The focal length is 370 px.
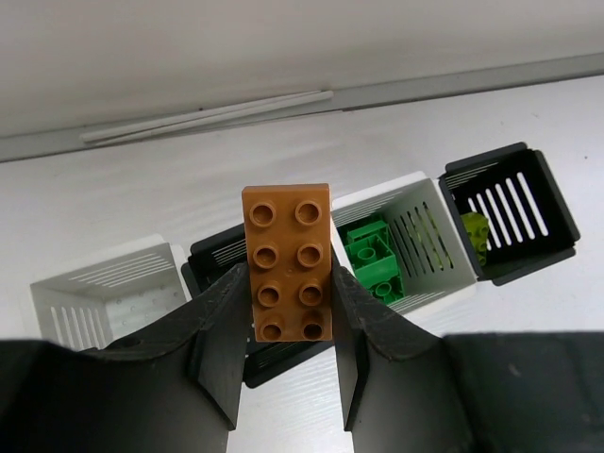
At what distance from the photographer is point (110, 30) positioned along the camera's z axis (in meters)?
0.244

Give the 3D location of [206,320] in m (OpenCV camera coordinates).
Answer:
(-0.024, 0.021, 0.089)

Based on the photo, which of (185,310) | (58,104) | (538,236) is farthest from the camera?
(58,104)

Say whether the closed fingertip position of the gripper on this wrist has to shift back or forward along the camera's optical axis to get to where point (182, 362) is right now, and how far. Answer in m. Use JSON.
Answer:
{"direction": "back", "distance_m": 0.085}

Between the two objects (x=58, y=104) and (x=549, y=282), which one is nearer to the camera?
(x=58, y=104)

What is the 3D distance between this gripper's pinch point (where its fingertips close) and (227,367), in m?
0.056

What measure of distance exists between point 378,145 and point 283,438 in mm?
273

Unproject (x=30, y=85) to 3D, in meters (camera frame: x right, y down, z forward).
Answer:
(-0.207, -0.110, 0.276)

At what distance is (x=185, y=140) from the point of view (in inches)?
13.08

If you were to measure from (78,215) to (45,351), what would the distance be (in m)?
0.313

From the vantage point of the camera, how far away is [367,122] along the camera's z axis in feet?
1.197

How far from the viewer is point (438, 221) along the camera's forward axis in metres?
0.250

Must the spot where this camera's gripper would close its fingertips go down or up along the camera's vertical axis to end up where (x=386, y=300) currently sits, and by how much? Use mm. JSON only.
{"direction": "down", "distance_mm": 37}

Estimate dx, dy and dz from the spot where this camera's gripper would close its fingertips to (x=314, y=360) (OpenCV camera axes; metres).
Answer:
(0.014, 0.091, 0.158)

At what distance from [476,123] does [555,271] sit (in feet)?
0.555

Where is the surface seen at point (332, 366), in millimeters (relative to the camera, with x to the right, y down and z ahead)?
(23, 113, 310)

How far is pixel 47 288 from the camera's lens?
0.674ft

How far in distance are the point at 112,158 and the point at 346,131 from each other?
21.4 cm

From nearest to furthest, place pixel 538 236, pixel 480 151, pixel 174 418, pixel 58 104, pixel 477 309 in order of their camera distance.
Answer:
pixel 174 418
pixel 538 236
pixel 58 104
pixel 477 309
pixel 480 151

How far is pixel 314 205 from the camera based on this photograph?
5.07 inches

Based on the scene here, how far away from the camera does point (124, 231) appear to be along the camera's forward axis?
306 mm

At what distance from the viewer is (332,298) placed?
0.130 meters

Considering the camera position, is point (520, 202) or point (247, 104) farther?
point (247, 104)

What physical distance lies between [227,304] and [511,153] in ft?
0.789

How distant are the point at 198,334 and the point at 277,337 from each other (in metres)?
0.066

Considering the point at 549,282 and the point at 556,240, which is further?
the point at 549,282

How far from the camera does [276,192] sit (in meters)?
0.128
